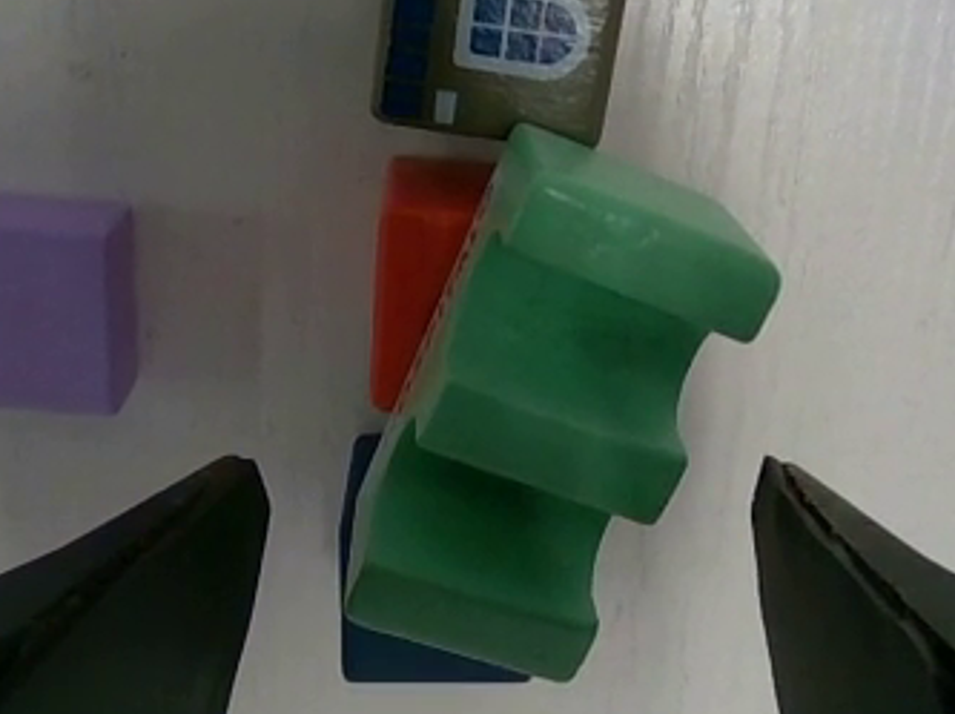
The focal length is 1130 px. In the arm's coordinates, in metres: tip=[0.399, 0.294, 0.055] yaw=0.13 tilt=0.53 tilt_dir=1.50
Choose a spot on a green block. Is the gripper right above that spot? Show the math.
Green block: at (569, 388)
Going straight down, the gripper lands at: (506, 486)
Offset right in the image ≈ 0.006 m
Offset up in the image ≈ 0.020 m
Image right, in the arm's axes = (cos(yaw), sin(yaw)) = (cos(0.13), sin(0.13)) = (0.992, 0.130)
Image up, in the arm's axes = (-sin(yaw), cos(yaw)) = (-0.130, 0.992)
Move = offset right × image right + offset up × image up = 0.006 × (0.992, 0.130) + 0.020 × (-0.130, 0.992) = (0.003, 0.021) m
Goal = tip + move = (0.399, 0.294) + (0.003, 0.021) = (0.402, 0.315) m
Length of the move = √(0.003² + 0.021²) = 0.021 m
Lined up (within 0.02 m)? 0.021 ≥ 0.02, so no
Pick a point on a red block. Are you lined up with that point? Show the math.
Red block: at (420, 273)
Going straight down, the gripper lands at: (506, 486)
Offset right in the image ≈ -0.011 m
Offset up in the image ≈ 0.027 m
Image right, in the arm's axes = (cos(yaw), sin(yaw)) = (cos(0.13), sin(0.13)) = (0.992, 0.130)
Image up, in the arm's axes = (-sin(yaw), cos(yaw)) = (-0.130, 0.992)
Move = offset right × image right + offset up × image up = -0.011 × (0.992, 0.130) + 0.027 × (-0.130, 0.992) = (-0.014, 0.025) m
Goal = tip + move = (0.399, 0.294) + (-0.014, 0.025) = (0.385, 0.319) m
Length of the move = √((-0.014)² + 0.025²) = 0.029 m
Lined up (within 0.02 m)? 0.029 ≥ 0.02, so no
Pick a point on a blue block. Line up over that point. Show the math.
Blue block: at (374, 660)
Going straight down, the gripper lands at: (506, 486)
Offset right in the image ≈ -0.020 m
Offset up in the image ≈ -0.035 m
Image right, in the arm's axes = (cos(yaw), sin(yaw)) = (cos(0.13), sin(0.13)) = (0.992, 0.130)
Image up, in the arm's axes = (-sin(yaw), cos(yaw)) = (-0.130, 0.992)
Move = offset right × image right + offset up × image up = -0.020 × (0.992, 0.130) + (-0.035) × (-0.130, 0.992) = (-0.015, -0.037) m
Goal = tip + move = (0.399, 0.294) + (-0.015, -0.037) = (0.384, 0.257) m
Length of the move = √((-0.015)² + (-0.037)²) = 0.040 m
Lined up already (within 0.02 m)? 0.040 ≥ 0.02, so no
